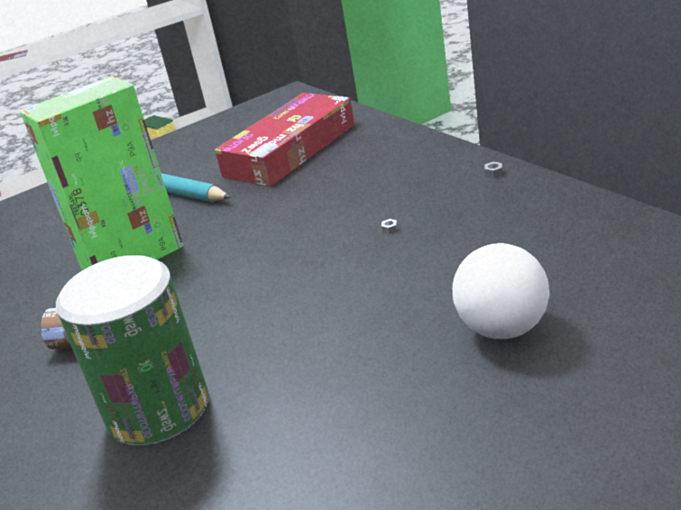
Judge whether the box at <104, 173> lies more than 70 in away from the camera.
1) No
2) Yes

1

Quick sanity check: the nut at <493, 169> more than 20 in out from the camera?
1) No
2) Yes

2

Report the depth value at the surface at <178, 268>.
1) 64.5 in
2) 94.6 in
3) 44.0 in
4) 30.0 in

4

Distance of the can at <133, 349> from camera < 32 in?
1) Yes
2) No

1

